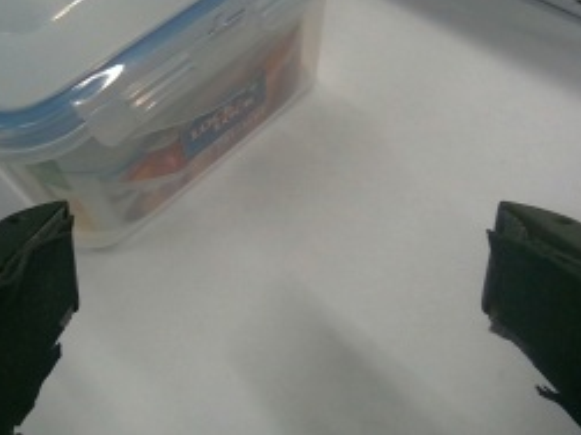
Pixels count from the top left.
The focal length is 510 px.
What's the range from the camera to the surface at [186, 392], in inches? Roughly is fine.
~5 in
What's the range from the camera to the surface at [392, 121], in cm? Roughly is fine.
~19 cm
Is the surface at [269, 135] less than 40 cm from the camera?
Yes
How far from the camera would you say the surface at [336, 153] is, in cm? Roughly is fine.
~18 cm
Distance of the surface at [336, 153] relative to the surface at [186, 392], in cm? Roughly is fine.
~9 cm
